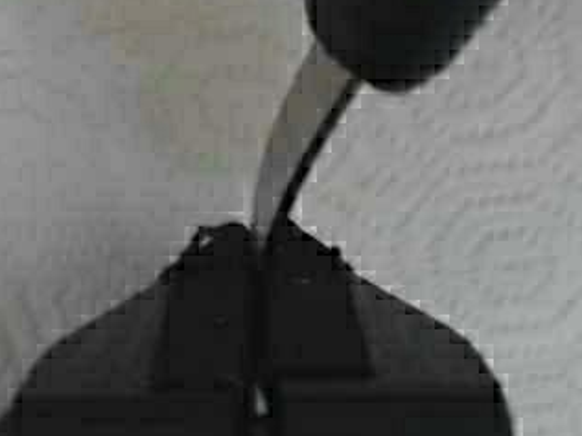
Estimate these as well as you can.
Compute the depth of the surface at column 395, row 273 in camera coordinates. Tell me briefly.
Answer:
Around 9.5 inches.
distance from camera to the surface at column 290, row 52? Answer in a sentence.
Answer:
The depth is 8.6 inches.
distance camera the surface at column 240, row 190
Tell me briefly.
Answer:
Looks like 9.3 inches.
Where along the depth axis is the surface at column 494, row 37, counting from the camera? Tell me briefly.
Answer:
About 8.3 inches from the camera.
